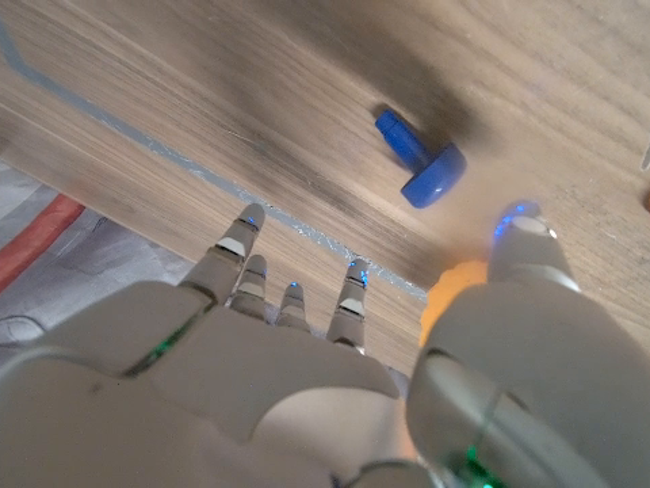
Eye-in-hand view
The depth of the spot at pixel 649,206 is 15.1 centimeters.
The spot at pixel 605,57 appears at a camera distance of 11.5 centimeters.
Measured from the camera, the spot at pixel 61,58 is 22.0 centimeters away.
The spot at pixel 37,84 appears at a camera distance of 25.4 centimeters.
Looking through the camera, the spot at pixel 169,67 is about 19.0 centimeters away.
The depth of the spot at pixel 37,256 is 41.5 centimeters.
